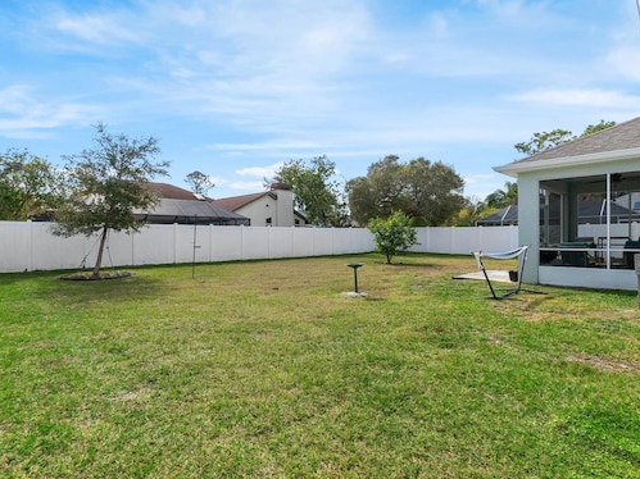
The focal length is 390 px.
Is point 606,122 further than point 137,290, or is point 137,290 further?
point 606,122

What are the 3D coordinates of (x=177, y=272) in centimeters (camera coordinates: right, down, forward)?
(-496, 114, 1350)

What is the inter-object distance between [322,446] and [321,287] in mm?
7248

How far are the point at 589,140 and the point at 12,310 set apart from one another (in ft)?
41.2

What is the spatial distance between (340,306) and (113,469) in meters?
5.13

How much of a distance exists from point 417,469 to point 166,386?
2217 mm

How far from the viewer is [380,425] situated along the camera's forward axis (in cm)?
269

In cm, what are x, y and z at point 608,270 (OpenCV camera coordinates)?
(624, 69, 877)

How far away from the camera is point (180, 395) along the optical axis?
10.4 ft

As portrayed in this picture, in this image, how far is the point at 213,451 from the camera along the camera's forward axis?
2351 millimetres

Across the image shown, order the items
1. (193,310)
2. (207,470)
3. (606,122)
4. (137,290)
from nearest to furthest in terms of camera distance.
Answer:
(207,470) < (193,310) < (137,290) < (606,122)

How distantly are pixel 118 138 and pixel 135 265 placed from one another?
579 centimetres

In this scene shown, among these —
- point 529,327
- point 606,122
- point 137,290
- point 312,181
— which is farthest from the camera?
point 312,181

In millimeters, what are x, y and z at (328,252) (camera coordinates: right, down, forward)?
(501, 807, 23132)

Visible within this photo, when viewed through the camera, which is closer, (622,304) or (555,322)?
(555,322)

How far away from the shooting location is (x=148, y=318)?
6049 mm

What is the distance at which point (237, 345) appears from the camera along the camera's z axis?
4610mm

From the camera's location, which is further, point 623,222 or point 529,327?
point 623,222

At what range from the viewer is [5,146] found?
16.5m

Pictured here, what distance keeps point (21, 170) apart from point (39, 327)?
14764mm

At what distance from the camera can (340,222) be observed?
1483 inches

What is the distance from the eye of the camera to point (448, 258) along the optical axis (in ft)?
66.3

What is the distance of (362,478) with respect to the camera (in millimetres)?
2105
